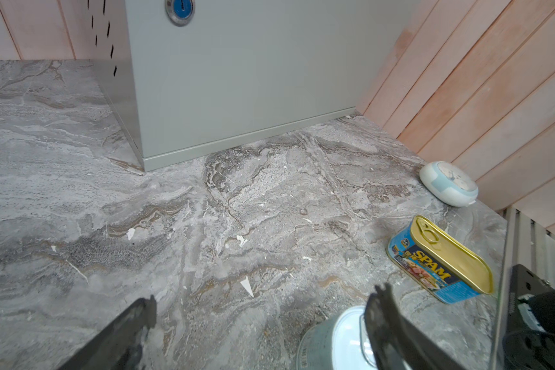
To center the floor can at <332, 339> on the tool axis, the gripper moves 5.6 cm to the right and 7.6 cm down.
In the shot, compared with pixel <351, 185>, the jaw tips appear lower.
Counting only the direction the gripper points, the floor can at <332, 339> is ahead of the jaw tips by 3.1 cm.
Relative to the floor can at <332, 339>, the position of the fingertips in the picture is higher.
